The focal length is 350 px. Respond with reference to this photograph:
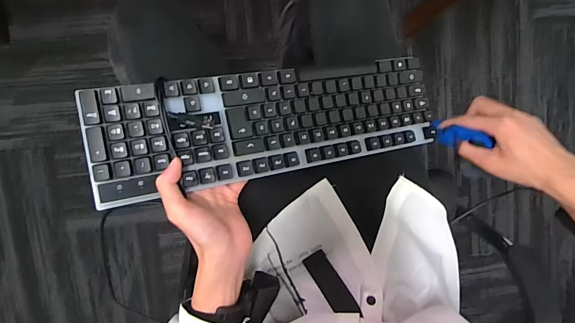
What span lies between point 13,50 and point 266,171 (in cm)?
94.9

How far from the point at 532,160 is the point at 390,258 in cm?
20.7

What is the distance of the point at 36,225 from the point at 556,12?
1776mm

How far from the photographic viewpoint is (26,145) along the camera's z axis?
976 millimetres

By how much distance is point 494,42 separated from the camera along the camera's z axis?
1.136 m

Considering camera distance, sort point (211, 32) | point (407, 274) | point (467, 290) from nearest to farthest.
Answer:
point (407, 274)
point (211, 32)
point (467, 290)

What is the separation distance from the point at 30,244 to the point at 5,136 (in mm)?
316

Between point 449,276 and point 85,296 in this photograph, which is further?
point 85,296

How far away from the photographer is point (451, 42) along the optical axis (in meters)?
1.073

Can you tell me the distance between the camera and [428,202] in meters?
0.505

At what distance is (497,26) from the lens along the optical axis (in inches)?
44.18

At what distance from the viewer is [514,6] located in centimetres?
111.3

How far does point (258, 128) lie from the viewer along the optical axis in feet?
1.326

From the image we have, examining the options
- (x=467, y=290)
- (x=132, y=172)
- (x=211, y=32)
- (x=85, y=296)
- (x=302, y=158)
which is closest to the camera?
(x=132, y=172)

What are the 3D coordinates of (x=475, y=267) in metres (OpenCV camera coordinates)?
(0.666, 0.375, 1.247)

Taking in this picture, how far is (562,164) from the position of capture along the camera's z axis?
0.401 meters

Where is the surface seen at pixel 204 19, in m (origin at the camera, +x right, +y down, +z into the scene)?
(-0.223, -0.381, 0.943)

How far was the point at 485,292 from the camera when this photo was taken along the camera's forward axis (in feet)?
4.010

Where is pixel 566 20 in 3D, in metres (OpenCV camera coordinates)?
(0.919, -0.466, 1.157)

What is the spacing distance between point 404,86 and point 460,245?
1009 millimetres

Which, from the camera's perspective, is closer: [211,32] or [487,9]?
[211,32]

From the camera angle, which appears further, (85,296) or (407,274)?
(85,296)

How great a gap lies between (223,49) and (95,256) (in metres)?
0.711
